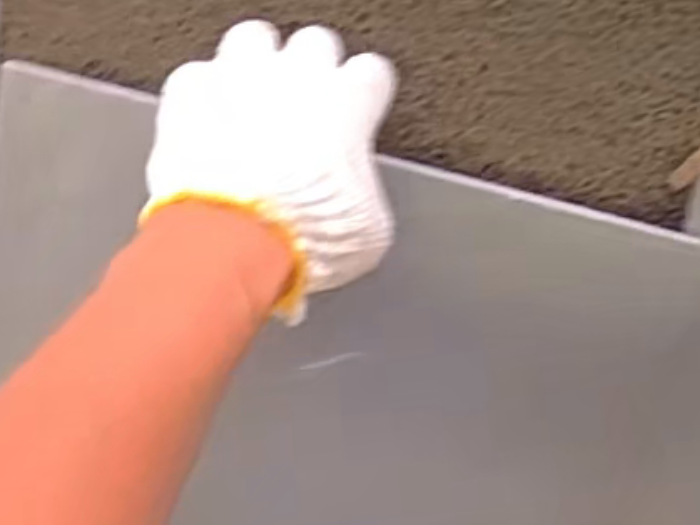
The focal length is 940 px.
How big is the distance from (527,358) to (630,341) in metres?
0.062

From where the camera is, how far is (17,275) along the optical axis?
41.7cm

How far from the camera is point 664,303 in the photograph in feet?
1.691

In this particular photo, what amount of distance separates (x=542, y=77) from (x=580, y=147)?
0.121 feet

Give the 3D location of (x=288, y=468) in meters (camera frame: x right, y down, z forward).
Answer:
(-0.040, 0.130, 0.600)

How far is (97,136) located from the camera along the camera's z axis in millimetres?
405

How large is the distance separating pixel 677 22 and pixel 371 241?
0.621ft

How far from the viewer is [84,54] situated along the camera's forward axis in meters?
0.446

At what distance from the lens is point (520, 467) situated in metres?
0.560

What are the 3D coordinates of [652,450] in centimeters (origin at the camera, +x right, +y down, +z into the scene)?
(16.1, 10.0, 52.2)

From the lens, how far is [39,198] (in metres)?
0.410

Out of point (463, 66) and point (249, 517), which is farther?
point (249, 517)

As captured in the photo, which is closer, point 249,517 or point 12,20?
point 12,20

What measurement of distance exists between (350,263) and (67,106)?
15.6cm

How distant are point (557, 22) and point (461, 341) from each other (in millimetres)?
221

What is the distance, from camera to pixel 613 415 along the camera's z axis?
1.756ft

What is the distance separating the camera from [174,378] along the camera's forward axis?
0.231m

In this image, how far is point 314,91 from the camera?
36.6 centimetres

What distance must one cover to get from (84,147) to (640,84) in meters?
0.251

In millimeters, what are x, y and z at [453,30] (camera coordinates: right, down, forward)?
(47, -106, 430)
